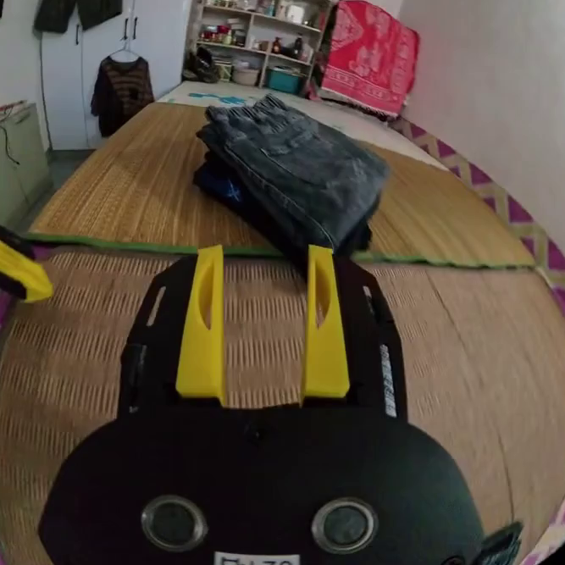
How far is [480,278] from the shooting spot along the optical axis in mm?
603

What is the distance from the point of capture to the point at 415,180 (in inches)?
37.50

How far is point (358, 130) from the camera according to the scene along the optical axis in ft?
4.230

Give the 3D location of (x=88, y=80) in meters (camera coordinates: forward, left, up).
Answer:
(1.012, 1.499, 1.507)

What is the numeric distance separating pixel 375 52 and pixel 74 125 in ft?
8.812

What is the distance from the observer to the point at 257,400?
27.3 centimetres

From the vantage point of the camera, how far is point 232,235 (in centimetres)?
42.0

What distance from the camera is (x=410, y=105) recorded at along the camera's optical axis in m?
1.594

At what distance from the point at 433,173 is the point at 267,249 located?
1328mm

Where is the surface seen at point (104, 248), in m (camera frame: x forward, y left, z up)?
(0.323, 0.289, 0.047)

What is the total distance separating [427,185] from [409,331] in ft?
2.986

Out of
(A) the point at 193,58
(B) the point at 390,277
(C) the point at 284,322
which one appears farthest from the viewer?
(A) the point at 193,58

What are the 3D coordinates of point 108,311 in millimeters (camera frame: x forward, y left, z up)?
(274, 234, -46)

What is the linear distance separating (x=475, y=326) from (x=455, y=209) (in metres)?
0.673

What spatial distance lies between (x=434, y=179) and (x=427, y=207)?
0.492 meters

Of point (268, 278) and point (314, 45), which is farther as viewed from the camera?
point (314, 45)

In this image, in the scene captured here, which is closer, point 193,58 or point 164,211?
point 164,211

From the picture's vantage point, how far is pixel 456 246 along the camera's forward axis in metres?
0.665

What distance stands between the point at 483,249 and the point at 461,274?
319 millimetres

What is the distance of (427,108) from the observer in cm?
145.8

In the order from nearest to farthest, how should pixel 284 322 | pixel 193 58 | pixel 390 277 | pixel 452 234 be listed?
pixel 284 322 → pixel 390 277 → pixel 452 234 → pixel 193 58

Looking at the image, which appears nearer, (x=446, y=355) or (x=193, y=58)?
(x=446, y=355)

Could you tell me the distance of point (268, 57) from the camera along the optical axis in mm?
1492
